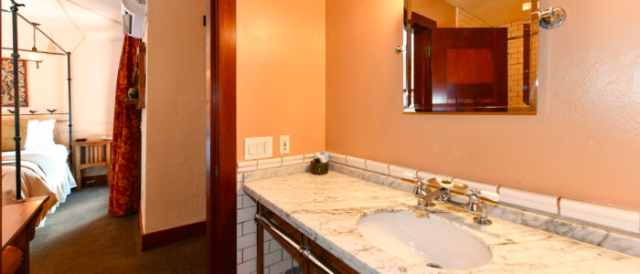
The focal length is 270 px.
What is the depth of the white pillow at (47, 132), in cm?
387.5
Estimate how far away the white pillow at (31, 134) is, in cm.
370.5
